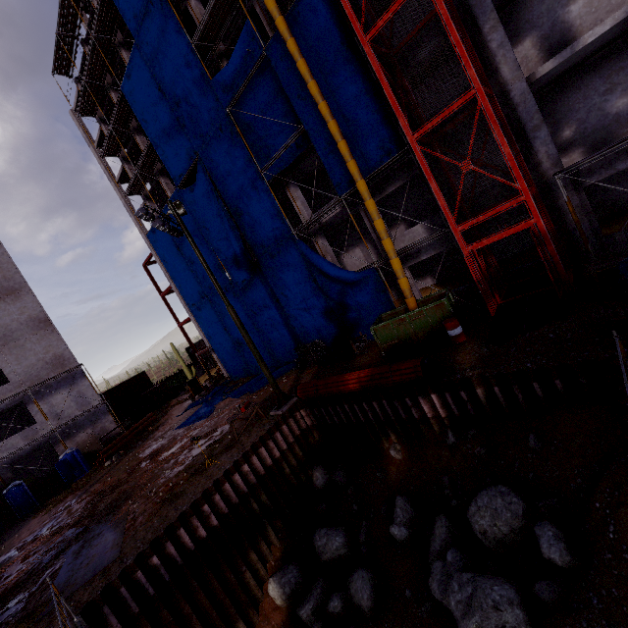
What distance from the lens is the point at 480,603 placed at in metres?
6.29

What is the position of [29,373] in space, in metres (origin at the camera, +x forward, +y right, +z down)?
(27.08, -24.50, 5.12)

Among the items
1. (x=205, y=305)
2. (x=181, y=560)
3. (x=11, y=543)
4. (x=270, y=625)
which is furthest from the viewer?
(x=205, y=305)

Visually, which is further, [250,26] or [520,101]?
[250,26]

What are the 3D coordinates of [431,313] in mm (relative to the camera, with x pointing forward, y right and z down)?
(13344, 4983, -21)

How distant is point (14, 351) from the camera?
26812mm

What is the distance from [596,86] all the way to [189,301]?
30.1m

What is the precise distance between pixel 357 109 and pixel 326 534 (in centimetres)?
1773

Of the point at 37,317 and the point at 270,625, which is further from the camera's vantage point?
the point at 37,317

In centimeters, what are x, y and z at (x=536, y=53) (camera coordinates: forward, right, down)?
(1431, 1013, -1187)

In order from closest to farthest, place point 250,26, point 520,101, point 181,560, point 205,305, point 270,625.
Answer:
point 181,560 < point 270,625 < point 520,101 < point 250,26 < point 205,305

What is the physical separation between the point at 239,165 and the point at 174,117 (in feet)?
21.3

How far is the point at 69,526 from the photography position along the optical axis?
16.0 m

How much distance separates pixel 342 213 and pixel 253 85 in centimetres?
832

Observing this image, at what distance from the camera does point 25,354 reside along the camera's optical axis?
27219mm

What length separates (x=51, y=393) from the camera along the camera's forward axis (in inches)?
1088

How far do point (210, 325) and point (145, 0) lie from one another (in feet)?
73.0

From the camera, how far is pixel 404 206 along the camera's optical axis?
2042 centimetres

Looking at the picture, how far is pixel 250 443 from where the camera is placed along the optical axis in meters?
13.9

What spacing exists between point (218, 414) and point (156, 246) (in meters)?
17.3

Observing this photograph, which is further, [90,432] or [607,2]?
[90,432]

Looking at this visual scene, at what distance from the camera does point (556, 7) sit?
13.4 meters

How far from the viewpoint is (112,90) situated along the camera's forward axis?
26.7 m
